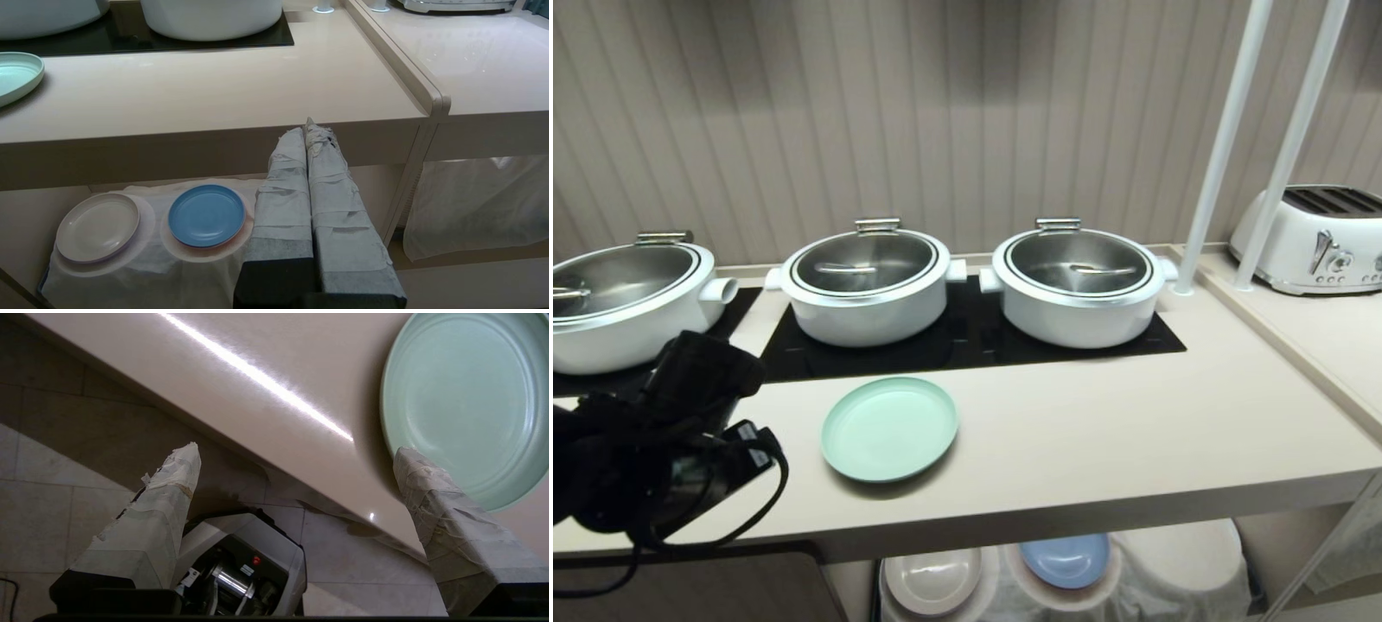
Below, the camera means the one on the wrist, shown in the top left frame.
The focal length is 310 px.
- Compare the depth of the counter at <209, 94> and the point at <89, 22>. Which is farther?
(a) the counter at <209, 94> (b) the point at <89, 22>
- b
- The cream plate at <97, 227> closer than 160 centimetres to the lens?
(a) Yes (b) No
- a
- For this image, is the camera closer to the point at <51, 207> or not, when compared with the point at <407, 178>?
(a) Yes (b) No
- b
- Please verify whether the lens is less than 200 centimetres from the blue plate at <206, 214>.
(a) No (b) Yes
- b
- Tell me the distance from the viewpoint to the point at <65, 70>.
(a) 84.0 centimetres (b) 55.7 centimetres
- b
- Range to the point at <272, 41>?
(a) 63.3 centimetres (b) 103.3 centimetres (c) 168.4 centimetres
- a
